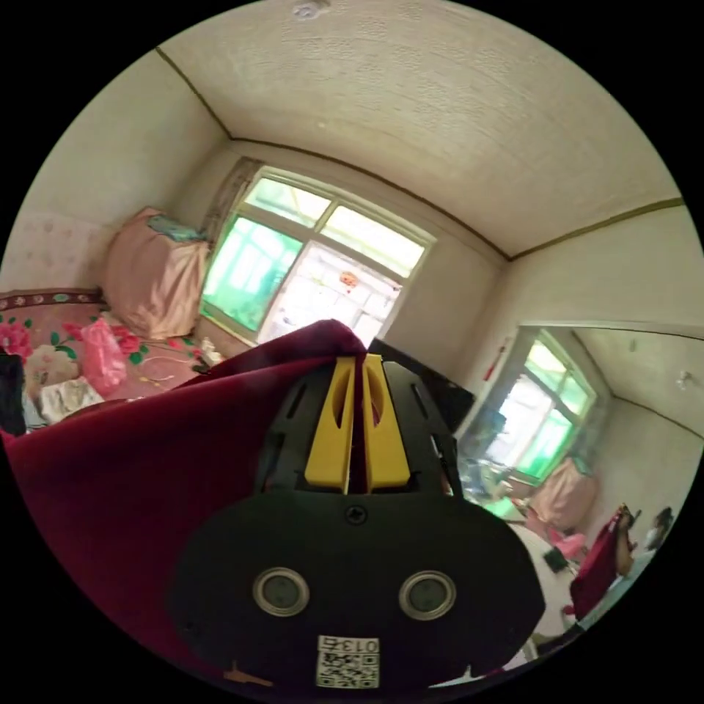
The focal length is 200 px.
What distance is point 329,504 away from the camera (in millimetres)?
46
